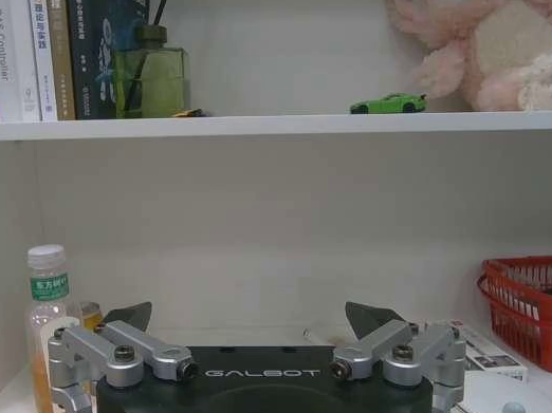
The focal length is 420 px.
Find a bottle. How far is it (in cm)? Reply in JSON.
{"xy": [152, 72], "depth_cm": 51.4}
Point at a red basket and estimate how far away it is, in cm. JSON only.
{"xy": [528, 315], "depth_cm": 56.8}
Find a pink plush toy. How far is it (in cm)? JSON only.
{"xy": [485, 13], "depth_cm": 53.2}
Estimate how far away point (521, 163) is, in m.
0.665
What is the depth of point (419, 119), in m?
0.416
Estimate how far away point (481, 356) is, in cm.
56.7
